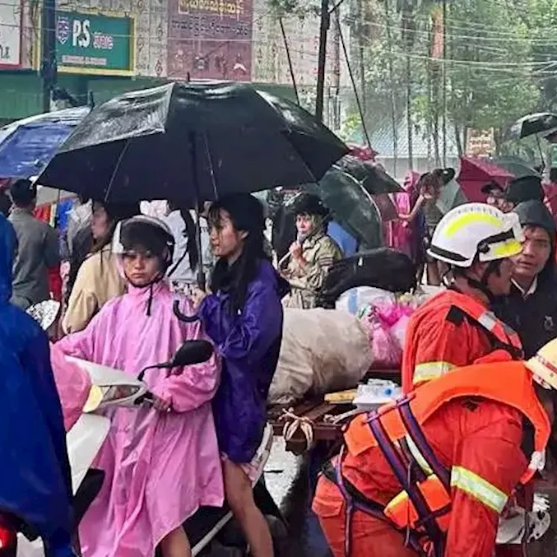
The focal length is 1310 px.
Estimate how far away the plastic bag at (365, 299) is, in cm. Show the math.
Edge pixels: (335, 308), (395, 298)
Real size ~ 33.2 cm
Size in pixels = sqrt((395 - 335)**2 + (308 - 298)**2) = 61 px
Distance from the camera = focal length * real size / size in pixels = 1310 * 33.2 / 61 = 713.0 cm
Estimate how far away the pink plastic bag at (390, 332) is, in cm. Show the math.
Edge pixels: (392, 303), (391, 369)
Real size ~ 34.7 cm
Size in pixels = sqrt((392 - 391)**2 + (369 - 303)**2) = 66 px
Distance from the camera = focal length * real size / size in pixels = 1310 * 34.7 / 66 = 688.7 cm
